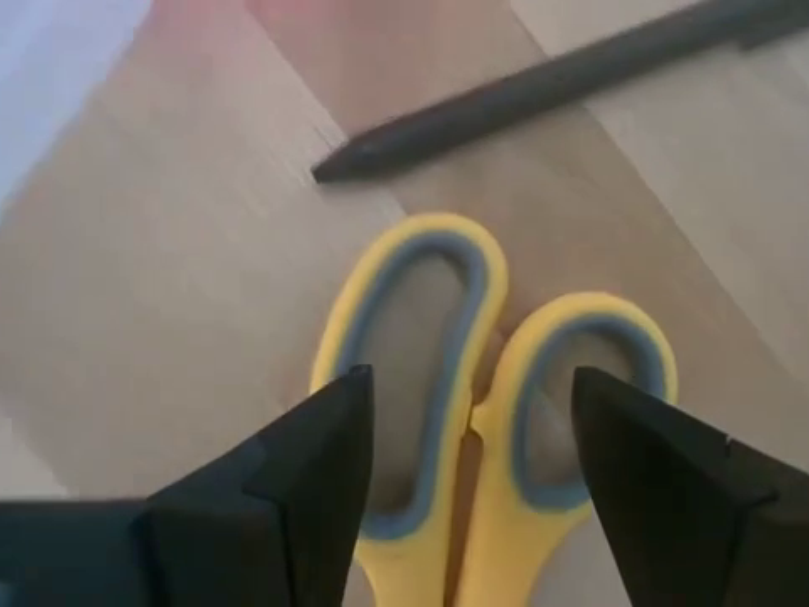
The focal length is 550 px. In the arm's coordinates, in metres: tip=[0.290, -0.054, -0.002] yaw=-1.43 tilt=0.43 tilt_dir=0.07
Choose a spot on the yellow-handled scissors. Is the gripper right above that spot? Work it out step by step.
Yellow-handled scissors: at (525, 511)
Spot straight below the gripper: (477, 392)
Gap right in the picture ≈ 0.010 m
Gap up in the picture ≈ -0.024 m
Picture right, in the arm's axes = (cos(yaw), sin(yaw)) = (cos(-1.43), sin(-1.43)) = (0.140, -0.990)
Picture up, in the arm's axes = (-sin(yaw), cos(yaw)) = (0.990, 0.140)
Move = gap right × picture right + gap up × picture up = 0.010 × (0.140, -0.990) + (-0.024) × (0.990, 0.140) = (-0.022, -0.013) m
New position = tip + move = (0.290, -0.054) + (-0.022, -0.013) = (0.268, -0.067) m
Length of the move = √((-0.022)² + (-0.013)²) = 0.026 m
Lined up (within 0.02 m)? 0.026 ≥ 0.02, so no
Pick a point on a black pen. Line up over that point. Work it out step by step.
Black pen: at (484, 110)
Spot straight below the gripper: (477, 392)
Gap right in the picture ≈ 0.003 m
Gap up in the picture ≈ 0.062 m
Picture right, in the arm's axes = (cos(yaw), sin(yaw)) = (cos(-1.43), sin(-1.43)) = (0.140, -0.990)
Picture up, in the arm's axes = (-sin(yaw), cos(yaw)) = (0.990, 0.140)
Move = gap right × picture right + gap up × picture up = 0.003 × (0.140, -0.990) + 0.062 × (0.990, 0.140) = (0.062, 0.006) m
New position = tip + move = (0.290, -0.054) + (0.062, 0.006) = (0.352, -0.048) m
Length of the move = √(0.062² + 0.006²) = 0.062 m
Lined up to begin with (within 0.02 m)? 0.062 ≥ 0.02, so no
